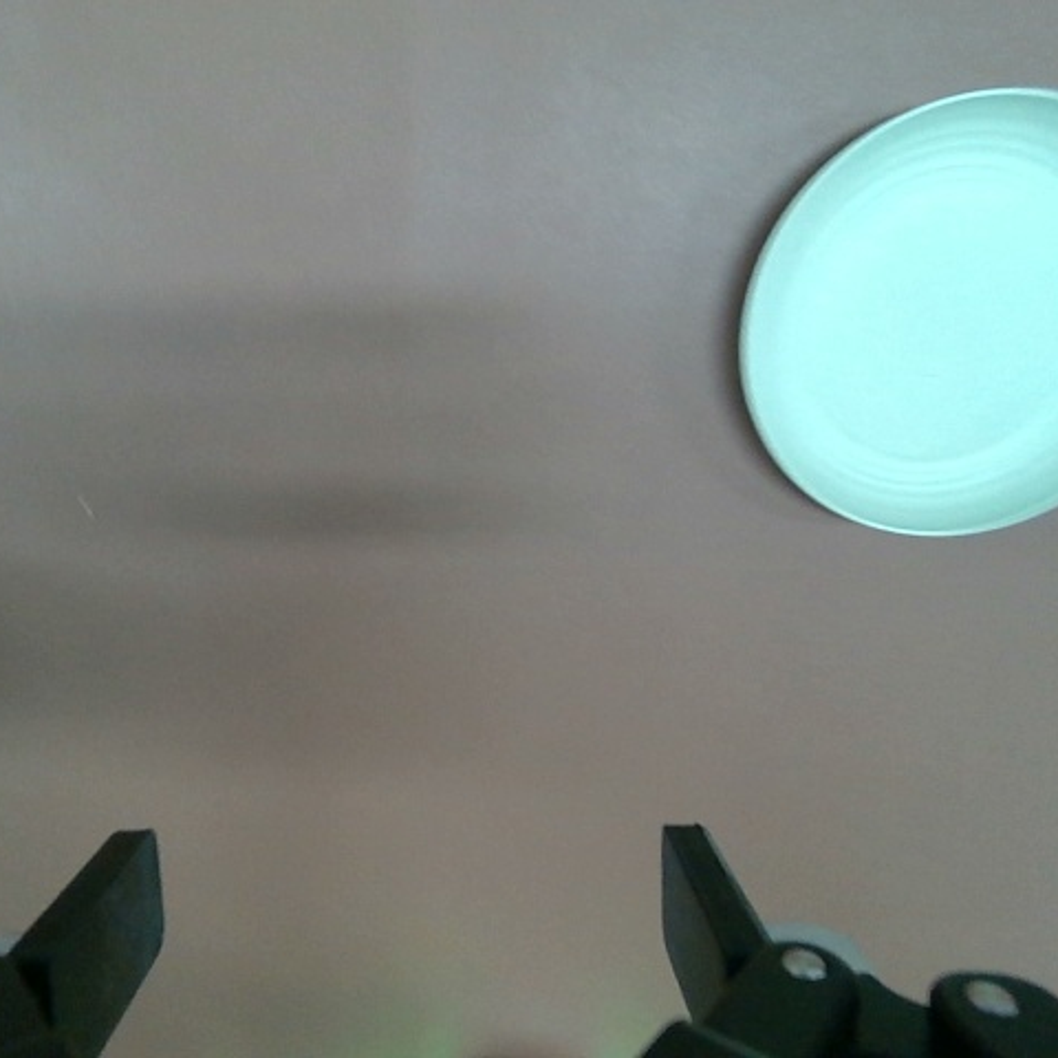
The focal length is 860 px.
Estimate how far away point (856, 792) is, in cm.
55.8
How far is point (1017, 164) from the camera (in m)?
0.429
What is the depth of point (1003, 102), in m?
0.416
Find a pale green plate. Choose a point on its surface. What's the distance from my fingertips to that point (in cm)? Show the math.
Where the fingertips would meet: at (411, 843), depth: about 16.4 cm
Pale green plate: at (955, 318), depth: about 45.5 cm
Ahead = object depth - fingertip depth = 45.5 - 16.4 = 29.1 cm
Right of the fingertips: about 27.3 cm
Down from the fingertips: about -17.5 cm
Total distance = sqrt(ahead^2 + right^2 + down^2) = sqrt(29.1^2 + 27.3^2 + (-17.5)^2) = 43.6 cm
